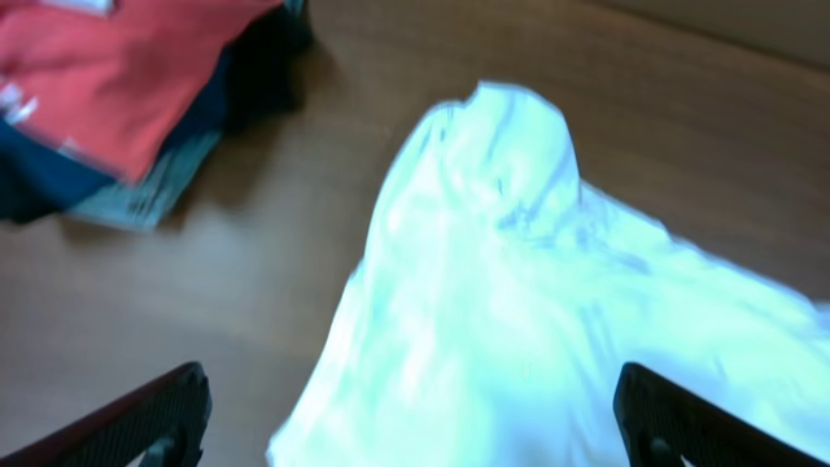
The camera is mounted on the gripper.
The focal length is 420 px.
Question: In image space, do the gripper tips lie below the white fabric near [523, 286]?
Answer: Yes

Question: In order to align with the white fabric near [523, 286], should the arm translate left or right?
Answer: Right

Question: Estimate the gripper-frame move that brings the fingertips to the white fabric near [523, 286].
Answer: 91mm right, 124mm down and 230mm forward

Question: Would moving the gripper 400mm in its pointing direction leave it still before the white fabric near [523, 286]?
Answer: No

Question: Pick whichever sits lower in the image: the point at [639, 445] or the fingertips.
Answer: The point at [639, 445]

